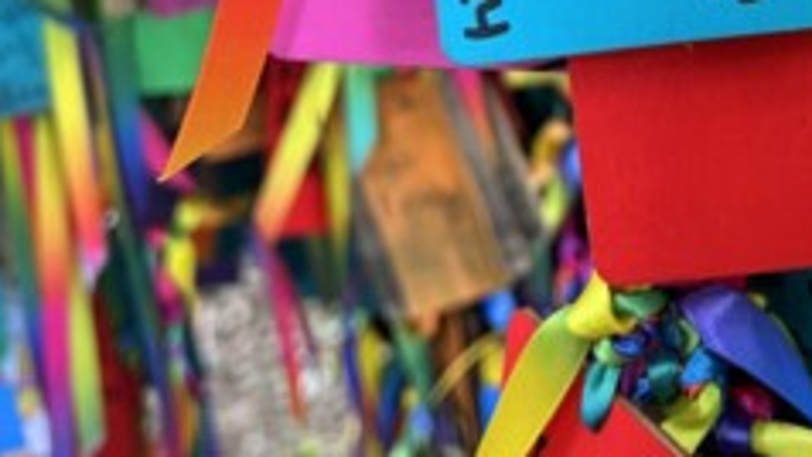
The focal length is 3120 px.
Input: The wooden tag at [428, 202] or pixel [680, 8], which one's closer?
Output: pixel [680, 8]
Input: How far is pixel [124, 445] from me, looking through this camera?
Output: 33.1 in
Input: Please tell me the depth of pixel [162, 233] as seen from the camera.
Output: 32.3 in
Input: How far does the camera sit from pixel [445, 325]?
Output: 33.1 in
